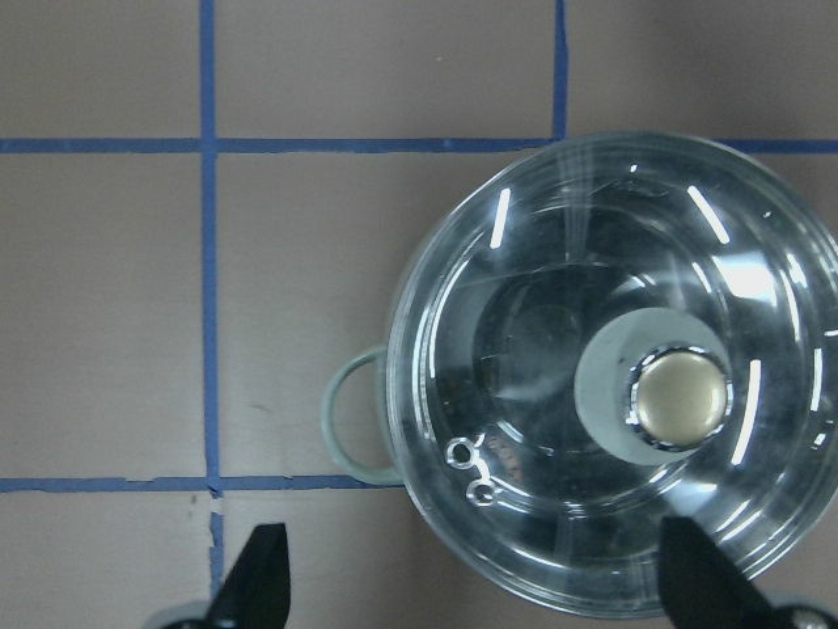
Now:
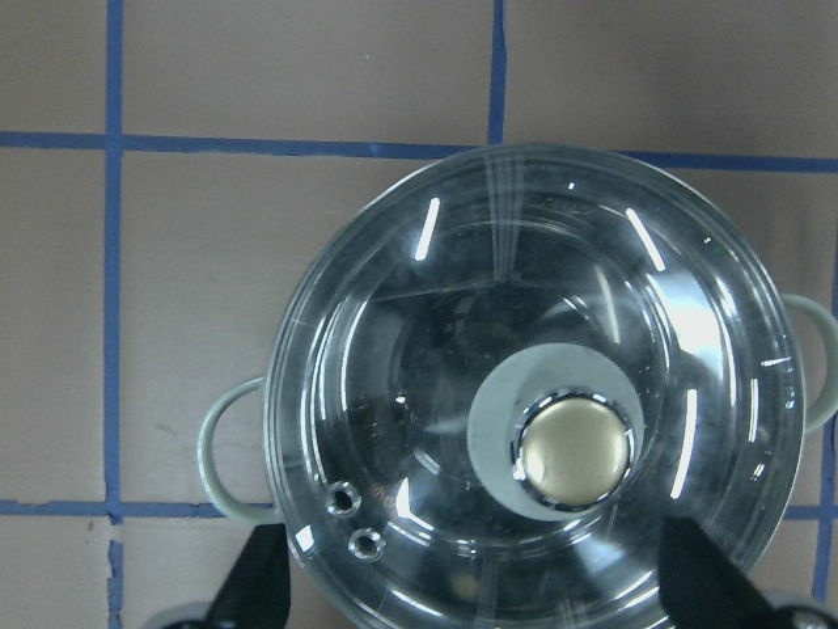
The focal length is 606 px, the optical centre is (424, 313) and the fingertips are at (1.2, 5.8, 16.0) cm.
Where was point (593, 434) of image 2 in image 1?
[697, 382]
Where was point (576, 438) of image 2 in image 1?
[681, 386]
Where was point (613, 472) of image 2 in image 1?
[715, 415]
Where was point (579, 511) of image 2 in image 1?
[686, 451]
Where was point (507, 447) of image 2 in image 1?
[617, 399]
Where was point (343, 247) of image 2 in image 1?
[448, 232]
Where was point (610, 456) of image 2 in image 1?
[713, 400]
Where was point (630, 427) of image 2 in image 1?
[726, 376]
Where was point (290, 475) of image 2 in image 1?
[407, 434]
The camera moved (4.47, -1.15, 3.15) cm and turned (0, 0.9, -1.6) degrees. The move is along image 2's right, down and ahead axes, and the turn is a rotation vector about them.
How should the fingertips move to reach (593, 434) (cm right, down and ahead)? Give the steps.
Match in image 1: (697, 382)
Lens distortion: small
With the camera's turn undone = (697, 382) rotated by (0, -0.9, 1.6) degrees = (684, 389)
Parallax in x = 684 - 593 = 91 px
Pixels from centre = 684 - 424 = 260 px
Depth = (focal length * move right - pixels from centre * move ahead) / parallax = (606 * 4.47 - 260 * 3.15) / 91 = (2708.82 - 819) / 91 = 1889.82 / 91 = 20.8 cm
Right of the camera = (x - centre x) * depth / focal length = (593 - 424) * 20.8 / 606 = 5.8 cm
Down from the camera = (y - centre y) * depth / focal length = (434 - 313) * 20.8 / 606 = 4.2 cm
From the fingertips = (right, down, depth) - fingertips = (5.8, 4.2, 20.8) - (1.2, 5.8, 16.0) = (4.6, -1.6, 4.8) cm
Would the fingertips close on that exact spot? no
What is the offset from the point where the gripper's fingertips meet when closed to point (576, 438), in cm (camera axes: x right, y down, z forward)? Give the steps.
Match in image 1: (681, 386)
Lens distortion: small
With the camera's turn undone = (681, 386) rotated by (0, -0.9, 1.6) degrees = (668, 392)
Parallax in x = 668 - 576 = 92 px
Pixels from centre = 668 - 424 = 244 px
Depth = (focal length * move right - pixels from centre * move ahead) / parallax = (606 * 4.47 - 244 * 3.15) / 92 = (2708.82 - 768.6) / 92 = 1940.22 / 92 = 21.1 cm
Right of the camera = (x - centre x) * depth / focal length = (576 - 424) * 21.1 / 606 = 5.3 cm
Down from the camera = (y - centre y) * depth / focal length = (438 - 313) * 21.1 / 606 = 4.4 cm
From the fingertips = (right, down, depth) - fingertips = (5.3, 4.4, 21.1) - (1.2, 5.8, 16.0) = (4.1, -1.4, 5.1) cm
Would the fingertips close on that exact spot? no
